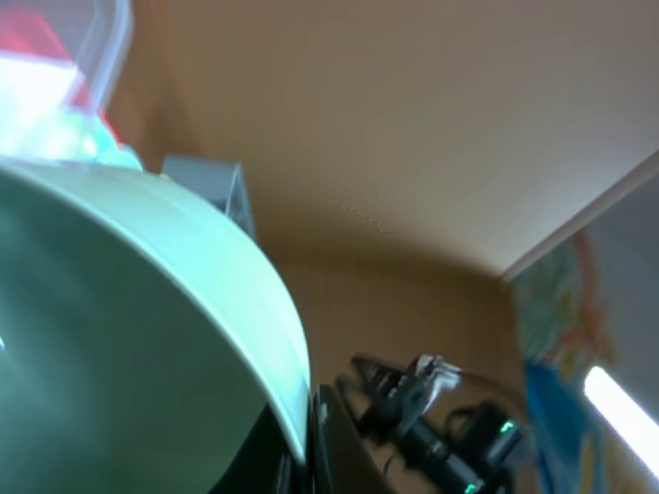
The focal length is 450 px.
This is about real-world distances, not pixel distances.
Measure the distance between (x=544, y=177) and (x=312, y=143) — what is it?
443mm

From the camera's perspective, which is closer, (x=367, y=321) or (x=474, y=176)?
(x=474, y=176)

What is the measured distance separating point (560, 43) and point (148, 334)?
25.27 inches

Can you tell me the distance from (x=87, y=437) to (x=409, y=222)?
3.041ft

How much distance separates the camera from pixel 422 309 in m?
1.252

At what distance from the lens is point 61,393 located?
5.27 inches

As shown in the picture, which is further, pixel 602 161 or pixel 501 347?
pixel 501 347

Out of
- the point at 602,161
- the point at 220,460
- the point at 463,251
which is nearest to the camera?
the point at 220,460

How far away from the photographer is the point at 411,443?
53.5 centimetres

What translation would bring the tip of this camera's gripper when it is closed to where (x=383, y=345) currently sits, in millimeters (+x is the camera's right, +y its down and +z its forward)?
(150, 230, 1111)

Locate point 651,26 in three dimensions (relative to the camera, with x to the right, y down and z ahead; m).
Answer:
(0.395, -0.271, 0.562)

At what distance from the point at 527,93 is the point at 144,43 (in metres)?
0.533

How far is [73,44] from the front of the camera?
9.16 inches

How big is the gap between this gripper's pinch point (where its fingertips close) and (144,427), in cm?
7.1

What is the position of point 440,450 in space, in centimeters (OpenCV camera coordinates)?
(13.1, 24.3, 53.4)

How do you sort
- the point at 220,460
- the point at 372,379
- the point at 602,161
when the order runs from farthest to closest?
the point at 602,161 > the point at 372,379 > the point at 220,460

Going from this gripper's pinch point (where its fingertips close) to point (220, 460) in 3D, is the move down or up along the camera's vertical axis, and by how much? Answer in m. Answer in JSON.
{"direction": "down", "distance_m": 0.030}

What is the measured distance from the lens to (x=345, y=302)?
1.241 metres

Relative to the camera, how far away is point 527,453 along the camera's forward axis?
54.8 centimetres

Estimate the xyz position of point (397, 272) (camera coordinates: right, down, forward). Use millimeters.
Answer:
(189, 71, 1266)

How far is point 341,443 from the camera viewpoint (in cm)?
6.6

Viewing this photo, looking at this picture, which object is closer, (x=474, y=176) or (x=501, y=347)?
(x=474, y=176)

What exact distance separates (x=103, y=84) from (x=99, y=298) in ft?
0.483

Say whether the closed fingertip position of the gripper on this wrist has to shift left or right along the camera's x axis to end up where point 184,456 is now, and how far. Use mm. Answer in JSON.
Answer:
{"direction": "left", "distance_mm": 39}

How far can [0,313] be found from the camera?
0.411ft

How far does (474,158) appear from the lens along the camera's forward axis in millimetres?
805

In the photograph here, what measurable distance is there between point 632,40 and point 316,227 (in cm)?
65.3
